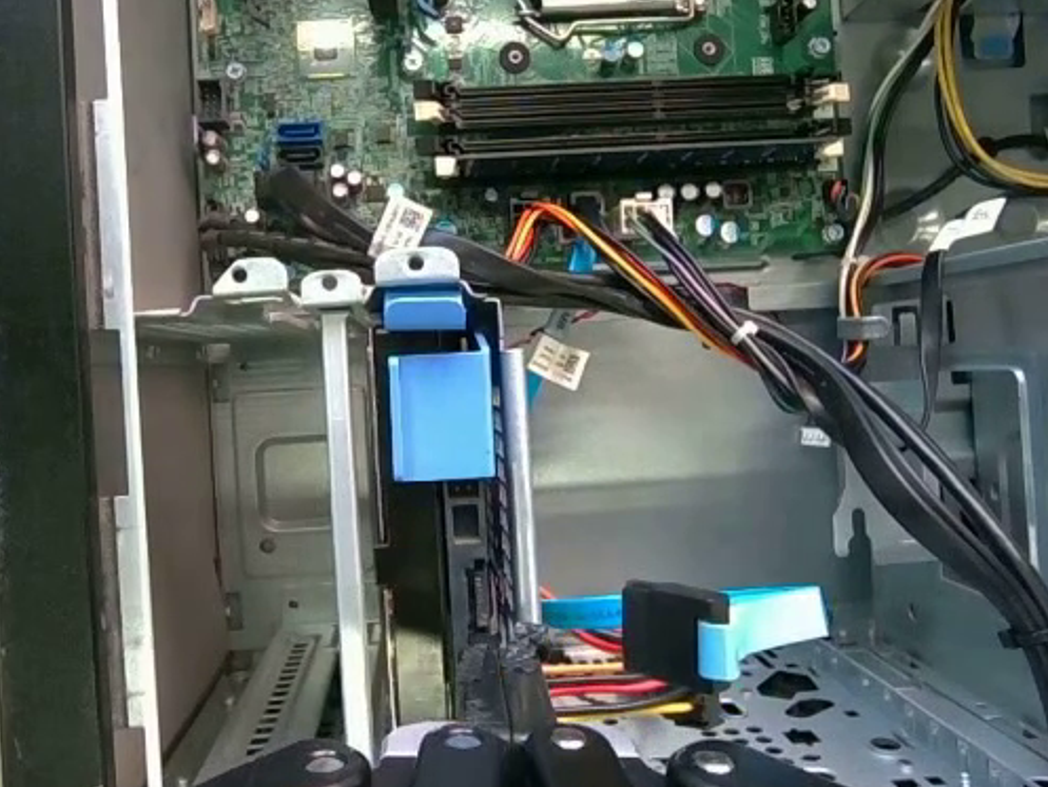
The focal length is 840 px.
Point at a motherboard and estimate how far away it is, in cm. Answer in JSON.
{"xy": [475, 28], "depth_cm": 31.4}
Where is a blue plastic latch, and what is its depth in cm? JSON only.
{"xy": [410, 309], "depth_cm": 16.6}
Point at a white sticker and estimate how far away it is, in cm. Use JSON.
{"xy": [555, 361], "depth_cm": 27.7}
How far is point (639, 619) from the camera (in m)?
0.127
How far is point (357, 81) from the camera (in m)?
0.312
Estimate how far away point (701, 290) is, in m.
0.263
